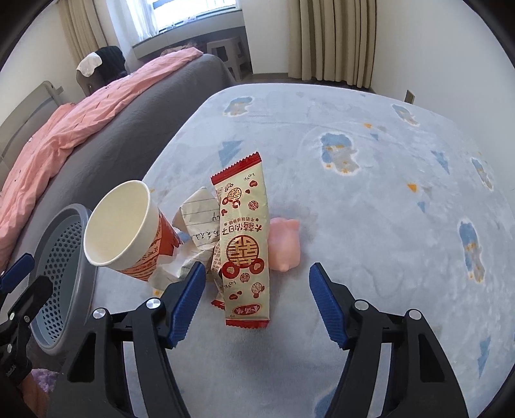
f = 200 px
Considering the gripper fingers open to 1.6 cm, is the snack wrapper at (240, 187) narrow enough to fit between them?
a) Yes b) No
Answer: b) No
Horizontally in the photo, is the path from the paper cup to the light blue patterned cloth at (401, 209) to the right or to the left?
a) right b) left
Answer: a) right
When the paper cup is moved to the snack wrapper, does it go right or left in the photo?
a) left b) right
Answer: b) right
